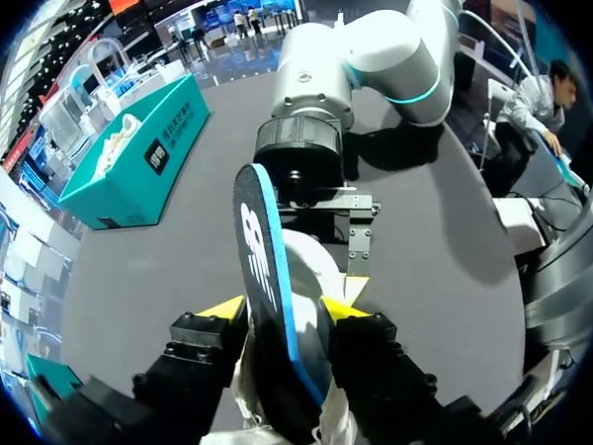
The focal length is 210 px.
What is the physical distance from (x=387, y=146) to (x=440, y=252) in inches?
8.23

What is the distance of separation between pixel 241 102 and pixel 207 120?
0.11 metres

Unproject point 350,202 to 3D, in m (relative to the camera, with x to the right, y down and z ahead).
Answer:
(0.047, -0.018, 0.178)

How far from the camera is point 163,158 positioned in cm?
33.3

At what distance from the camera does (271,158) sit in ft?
0.46

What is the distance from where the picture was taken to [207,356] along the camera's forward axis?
6.4cm

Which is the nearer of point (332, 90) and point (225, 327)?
point (225, 327)

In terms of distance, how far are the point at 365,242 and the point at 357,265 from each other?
0.070 ft

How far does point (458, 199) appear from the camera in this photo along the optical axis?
0.857 feet

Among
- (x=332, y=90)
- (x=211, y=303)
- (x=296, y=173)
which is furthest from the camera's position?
(x=211, y=303)

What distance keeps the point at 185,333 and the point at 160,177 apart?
35.8 centimetres

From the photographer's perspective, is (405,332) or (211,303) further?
(211,303)

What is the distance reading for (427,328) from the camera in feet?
0.61

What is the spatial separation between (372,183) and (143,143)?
0.39 m

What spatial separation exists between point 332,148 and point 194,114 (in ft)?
1.48

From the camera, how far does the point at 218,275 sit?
25.9cm

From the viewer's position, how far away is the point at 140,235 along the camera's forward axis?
0.32 meters

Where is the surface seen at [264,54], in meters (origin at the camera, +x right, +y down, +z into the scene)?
(-0.624, -3.366, 3.173)

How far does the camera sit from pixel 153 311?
0.24 m

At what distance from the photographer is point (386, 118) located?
38.4cm

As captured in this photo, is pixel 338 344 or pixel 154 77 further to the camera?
pixel 154 77

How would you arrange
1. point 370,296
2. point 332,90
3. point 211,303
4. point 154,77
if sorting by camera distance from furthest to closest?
point 154,77 → point 211,303 → point 370,296 → point 332,90

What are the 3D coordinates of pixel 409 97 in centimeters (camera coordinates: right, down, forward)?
(14.0, -15.4, 19.7)
